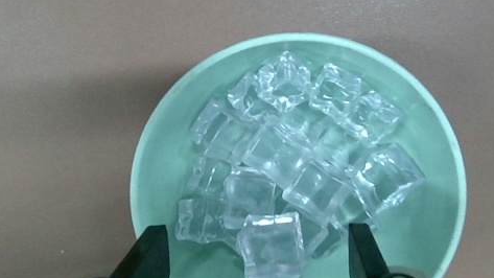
Query: Are the gripper and the pale green bowl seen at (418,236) aligned to within 2.9 centimetres? (yes/no)
Result: no
